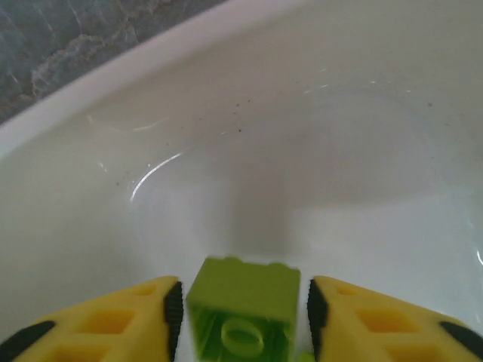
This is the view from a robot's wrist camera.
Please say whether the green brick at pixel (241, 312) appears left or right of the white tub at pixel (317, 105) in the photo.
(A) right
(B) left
(B) left
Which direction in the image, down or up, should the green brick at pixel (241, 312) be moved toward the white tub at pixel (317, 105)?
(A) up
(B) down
(A) up
